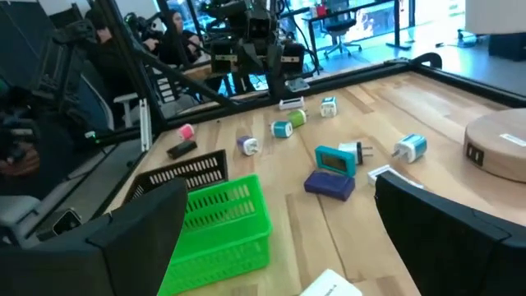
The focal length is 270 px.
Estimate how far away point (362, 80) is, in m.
0.739
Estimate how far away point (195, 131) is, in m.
0.718
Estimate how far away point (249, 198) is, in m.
0.357
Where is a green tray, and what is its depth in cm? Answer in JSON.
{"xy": [222, 249], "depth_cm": 26.5}
